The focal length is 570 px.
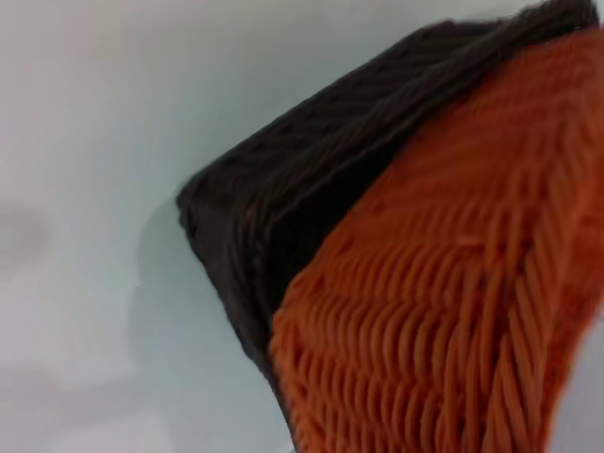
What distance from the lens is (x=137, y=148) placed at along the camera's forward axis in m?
0.295

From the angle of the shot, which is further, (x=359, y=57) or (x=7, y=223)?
(x=359, y=57)

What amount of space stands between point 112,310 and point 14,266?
59mm

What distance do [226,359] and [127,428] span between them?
0.073 m

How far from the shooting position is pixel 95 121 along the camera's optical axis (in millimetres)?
277

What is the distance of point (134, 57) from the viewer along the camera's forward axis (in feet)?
0.916

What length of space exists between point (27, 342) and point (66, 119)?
0.377 feet

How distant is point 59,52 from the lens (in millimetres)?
258

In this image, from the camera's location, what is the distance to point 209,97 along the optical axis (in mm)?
311

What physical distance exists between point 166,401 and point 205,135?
0.560 ft

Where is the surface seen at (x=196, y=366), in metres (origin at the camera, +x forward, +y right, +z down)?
(0.369, -0.072, 0.089)

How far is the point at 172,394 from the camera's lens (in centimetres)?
36.4

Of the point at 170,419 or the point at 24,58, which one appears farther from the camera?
the point at 170,419

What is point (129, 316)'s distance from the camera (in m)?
0.325

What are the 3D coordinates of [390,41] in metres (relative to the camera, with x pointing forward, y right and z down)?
(0.378, 0.054, -0.123)

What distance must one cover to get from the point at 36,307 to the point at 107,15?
0.146 m

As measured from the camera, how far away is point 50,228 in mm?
280

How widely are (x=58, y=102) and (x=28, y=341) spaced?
0.122 metres

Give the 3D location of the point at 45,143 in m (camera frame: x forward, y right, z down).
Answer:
(0.267, -0.121, -0.039)

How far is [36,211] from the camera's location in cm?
27.3
